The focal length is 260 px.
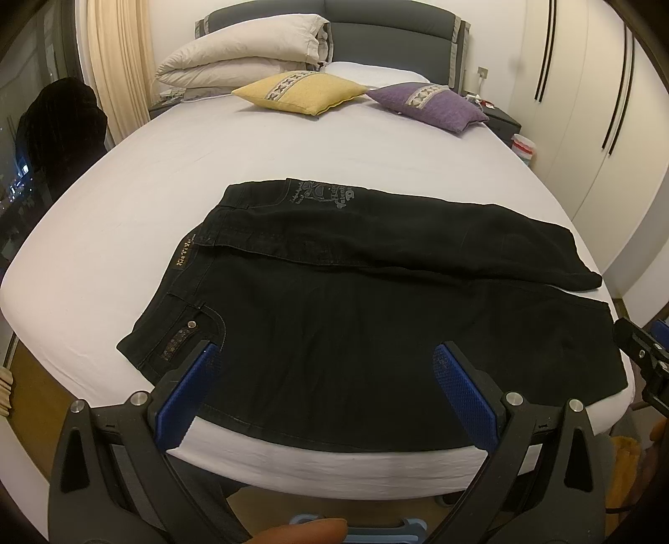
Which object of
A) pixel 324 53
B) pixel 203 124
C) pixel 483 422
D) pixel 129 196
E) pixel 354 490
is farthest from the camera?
pixel 324 53

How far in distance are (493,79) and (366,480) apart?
249.3 centimetres

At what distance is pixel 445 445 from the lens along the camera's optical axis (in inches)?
6.86

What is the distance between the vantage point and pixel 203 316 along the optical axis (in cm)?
25.6

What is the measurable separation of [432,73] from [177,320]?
2.00 metres

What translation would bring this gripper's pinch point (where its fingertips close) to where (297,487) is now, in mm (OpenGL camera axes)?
(-27, -154, -36)

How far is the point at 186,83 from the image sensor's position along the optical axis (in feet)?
3.32

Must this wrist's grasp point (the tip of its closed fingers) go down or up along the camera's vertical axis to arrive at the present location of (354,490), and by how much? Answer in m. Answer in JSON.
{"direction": "down", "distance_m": 0.153}

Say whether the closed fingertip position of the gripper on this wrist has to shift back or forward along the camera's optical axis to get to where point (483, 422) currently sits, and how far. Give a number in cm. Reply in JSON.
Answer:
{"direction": "back", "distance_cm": 6.5}

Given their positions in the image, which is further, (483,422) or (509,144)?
(509,144)

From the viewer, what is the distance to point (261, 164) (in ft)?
1.80

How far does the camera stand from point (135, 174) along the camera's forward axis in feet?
1.91

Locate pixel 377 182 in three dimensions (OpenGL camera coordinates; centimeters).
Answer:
(9.7, 17.9, -48.7)

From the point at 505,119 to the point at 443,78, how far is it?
1.793ft

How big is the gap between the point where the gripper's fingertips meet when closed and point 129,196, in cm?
68.7

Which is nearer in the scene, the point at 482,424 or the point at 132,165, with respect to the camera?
the point at 482,424

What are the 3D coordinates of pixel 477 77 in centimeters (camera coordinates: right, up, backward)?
(116.7, 152.7, -133.4)

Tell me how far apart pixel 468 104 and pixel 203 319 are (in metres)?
1.04

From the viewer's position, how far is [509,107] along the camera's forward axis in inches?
58.15

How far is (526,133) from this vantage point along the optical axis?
4.418 ft

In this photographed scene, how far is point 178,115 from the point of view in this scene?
961mm

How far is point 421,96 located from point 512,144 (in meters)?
1.16

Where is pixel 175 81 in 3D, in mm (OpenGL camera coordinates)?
(-894, 1112, -991)

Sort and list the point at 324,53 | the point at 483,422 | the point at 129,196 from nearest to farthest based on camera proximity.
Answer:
the point at 483,422 → the point at 129,196 → the point at 324,53

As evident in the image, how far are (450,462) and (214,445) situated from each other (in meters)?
0.21

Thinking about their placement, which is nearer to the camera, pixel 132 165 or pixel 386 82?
pixel 132 165

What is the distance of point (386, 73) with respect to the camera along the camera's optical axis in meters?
1.17
